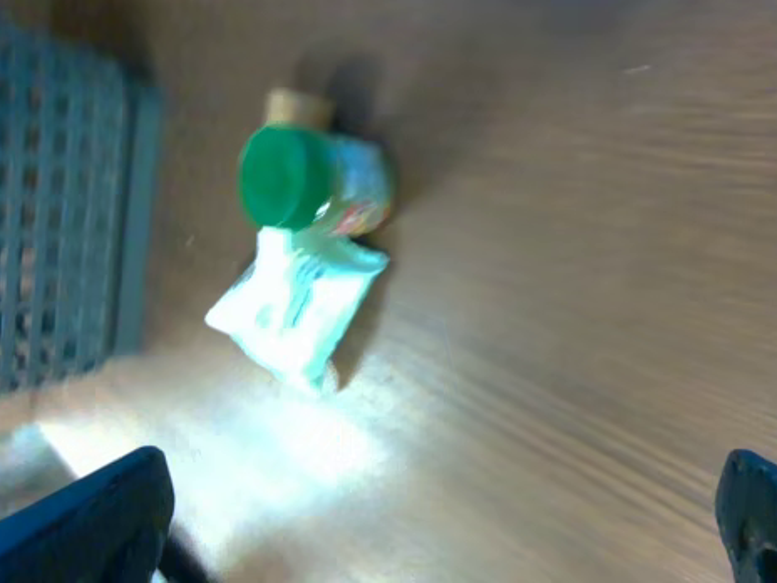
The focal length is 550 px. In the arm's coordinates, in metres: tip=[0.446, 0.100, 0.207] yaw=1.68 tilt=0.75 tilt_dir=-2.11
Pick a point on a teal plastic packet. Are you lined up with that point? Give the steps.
Teal plastic packet: pixel (285, 312)
Going straight down, the gripper lands at: (700, 350)
Gap right in the image ≈ -0.270 m
Gap up in the image ≈ 0.008 m
Image right, in the arm's axes = (cos(yaw), sin(yaw)) = (cos(1.68), sin(1.68)) = (-0.109, 0.994)
Image up, in the arm's axes = (-sin(yaw), cos(yaw)) = (-0.994, -0.109)
Move = gap right · image right + gap up · image up = -0.270 · (-0.109, 0.994) + 0.008 · (-0.994, -0.109) = (0.021, -0.269) m
Target = tip + move = (0.446, 0.100) + (0.021, -0.269) = (0.467, -0.169) m
Distance to move = √(0.021² + (-0.269)²) = 0.270 m
Lined up (within 0.02 m)? 0.270 ≥ 0.02, so no
